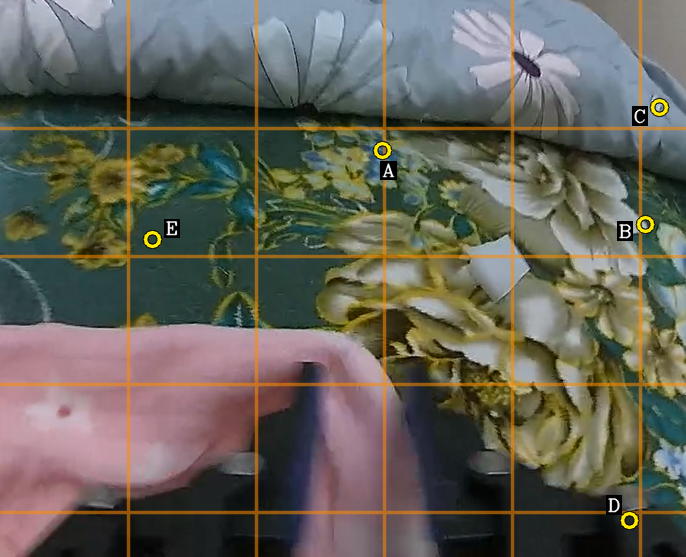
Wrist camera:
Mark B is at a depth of 39 cm.
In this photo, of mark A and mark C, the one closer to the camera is mark A.
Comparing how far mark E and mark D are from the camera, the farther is mark E.
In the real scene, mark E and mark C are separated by 55 cm, point to point.
